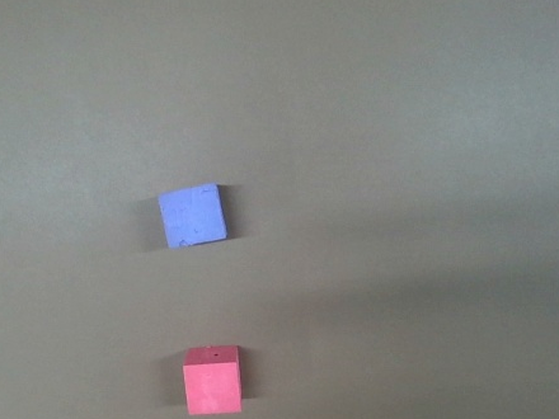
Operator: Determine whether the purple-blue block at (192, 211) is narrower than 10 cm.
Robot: yes
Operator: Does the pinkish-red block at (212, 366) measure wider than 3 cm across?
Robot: yes
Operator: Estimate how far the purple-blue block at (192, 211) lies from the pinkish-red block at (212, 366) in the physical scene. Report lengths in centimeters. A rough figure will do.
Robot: 17 cm
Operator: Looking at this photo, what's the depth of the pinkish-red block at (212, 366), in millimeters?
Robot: 547 mm
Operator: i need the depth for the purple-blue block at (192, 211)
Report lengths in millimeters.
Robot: 516 mm
